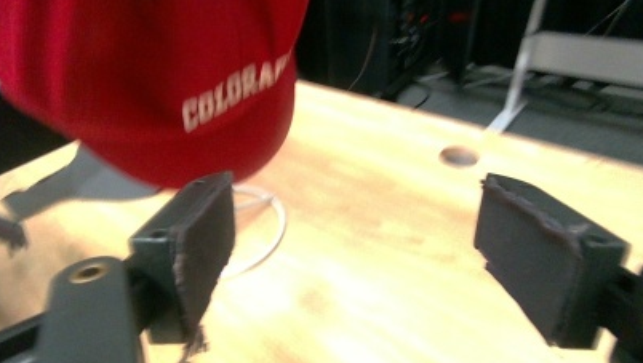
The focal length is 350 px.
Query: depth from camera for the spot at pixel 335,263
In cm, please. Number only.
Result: 34.7
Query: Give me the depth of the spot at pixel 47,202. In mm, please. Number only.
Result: 458
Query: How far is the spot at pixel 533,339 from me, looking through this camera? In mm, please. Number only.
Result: 273
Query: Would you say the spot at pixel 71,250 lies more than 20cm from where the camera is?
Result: yes
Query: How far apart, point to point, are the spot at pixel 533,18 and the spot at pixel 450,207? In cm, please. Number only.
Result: 139.8
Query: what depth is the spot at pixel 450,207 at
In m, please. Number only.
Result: 0.394
